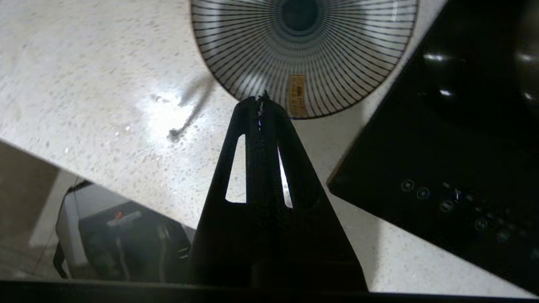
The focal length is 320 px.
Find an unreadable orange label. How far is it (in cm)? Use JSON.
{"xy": [297, 89], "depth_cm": 27.8}
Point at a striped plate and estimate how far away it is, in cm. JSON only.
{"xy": [255, 50], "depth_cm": 27.8}
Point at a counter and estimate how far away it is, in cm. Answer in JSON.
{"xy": [32, 19], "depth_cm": 27.9}
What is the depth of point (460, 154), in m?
0.300
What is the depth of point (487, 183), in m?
0.304
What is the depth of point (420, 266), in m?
0.333
